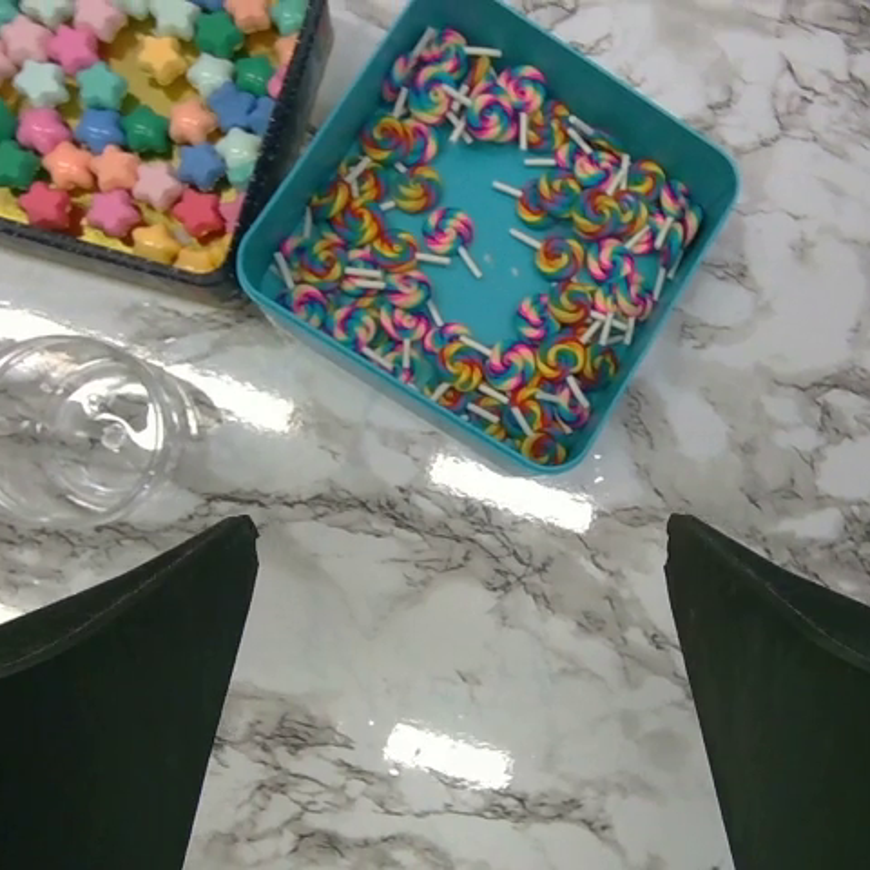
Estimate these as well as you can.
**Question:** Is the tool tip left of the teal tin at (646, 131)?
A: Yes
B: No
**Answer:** A: Yes

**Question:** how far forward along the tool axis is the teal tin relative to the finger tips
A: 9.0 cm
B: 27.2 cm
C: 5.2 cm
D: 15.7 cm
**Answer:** B: 27.2 cm

